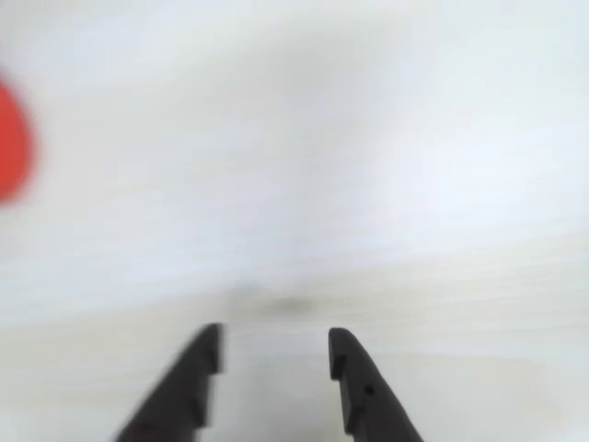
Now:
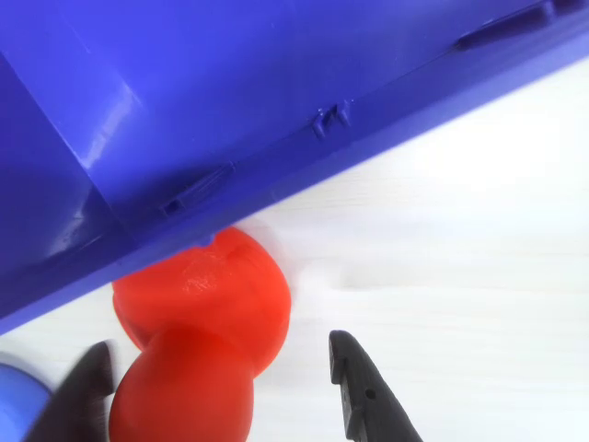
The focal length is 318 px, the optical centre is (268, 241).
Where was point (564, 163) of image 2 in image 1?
[263, 32]
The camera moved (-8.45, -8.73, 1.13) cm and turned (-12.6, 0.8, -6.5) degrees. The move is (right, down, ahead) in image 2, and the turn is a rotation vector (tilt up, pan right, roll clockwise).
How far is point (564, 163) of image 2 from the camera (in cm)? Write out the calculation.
In image 1: (263, 32)
Lens distortion: small
Corrected for the turn = (263, 32) rotated by (12.6, -0.8, 6.5) degrees = (290, -86)
Parallax in x = 290 - 564 = -274 px
Pixels from centre = 290 - 268 = 22 px
Depth = (focal length × move right - pixels from centre × move ahead) / parallax = (318 × (-8.45) - 22 × 1.13) / (-274) = (-2687.1 - 24.86) / (-274) = -2711.96 / (-274) = 9.9 cm
